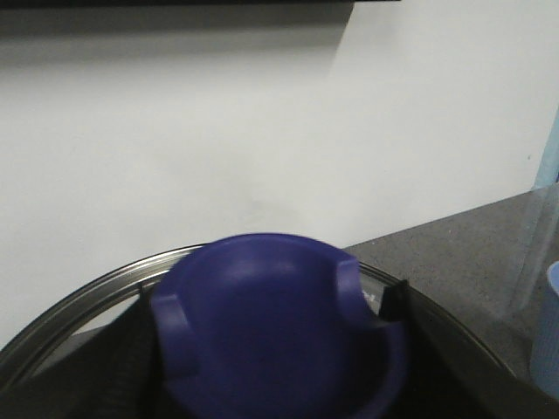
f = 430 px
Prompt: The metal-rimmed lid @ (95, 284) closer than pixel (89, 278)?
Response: yes

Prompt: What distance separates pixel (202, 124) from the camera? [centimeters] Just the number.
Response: 38.8

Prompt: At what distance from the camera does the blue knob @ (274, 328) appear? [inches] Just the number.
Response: 4.0

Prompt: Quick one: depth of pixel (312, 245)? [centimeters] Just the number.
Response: 11.7

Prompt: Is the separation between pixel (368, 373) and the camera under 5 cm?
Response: no

